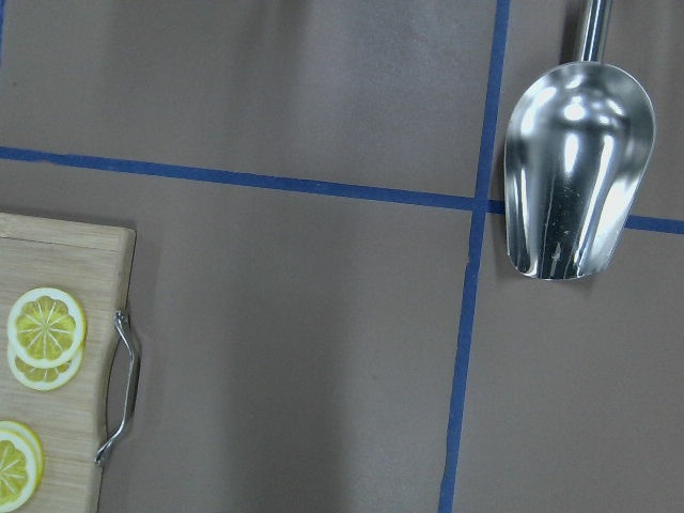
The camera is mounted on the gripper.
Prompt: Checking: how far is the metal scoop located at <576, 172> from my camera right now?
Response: Around 13.1 inches

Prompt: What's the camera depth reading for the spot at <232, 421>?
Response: Around 14.8 inches

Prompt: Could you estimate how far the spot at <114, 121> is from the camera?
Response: Around 15.4 inches

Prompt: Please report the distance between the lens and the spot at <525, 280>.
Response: Around 14.4 inches

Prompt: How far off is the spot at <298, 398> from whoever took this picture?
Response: Around 14.7 inches

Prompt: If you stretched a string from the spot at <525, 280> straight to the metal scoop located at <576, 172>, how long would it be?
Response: Around 3.3 inches

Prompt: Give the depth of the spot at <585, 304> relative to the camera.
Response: Around 14.3 inches

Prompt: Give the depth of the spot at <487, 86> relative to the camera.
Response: Around 14.8 inches

